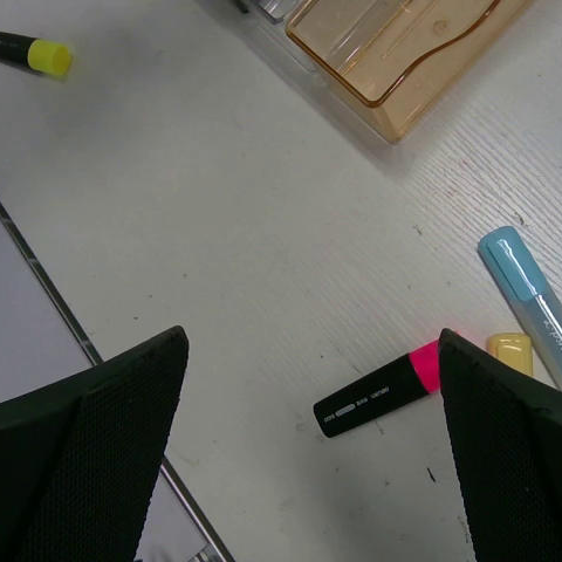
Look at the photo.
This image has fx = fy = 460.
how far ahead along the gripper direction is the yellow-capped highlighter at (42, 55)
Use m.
0.326 m or so.

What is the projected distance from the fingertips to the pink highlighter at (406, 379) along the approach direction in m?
Close to 0.049 m.

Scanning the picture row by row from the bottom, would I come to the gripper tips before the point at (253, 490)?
No.

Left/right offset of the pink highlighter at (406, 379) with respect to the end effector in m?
I'd say 0.052 m right.

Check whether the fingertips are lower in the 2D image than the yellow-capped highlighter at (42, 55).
Yes.

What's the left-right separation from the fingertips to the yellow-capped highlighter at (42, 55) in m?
Should be 0.249 m left.

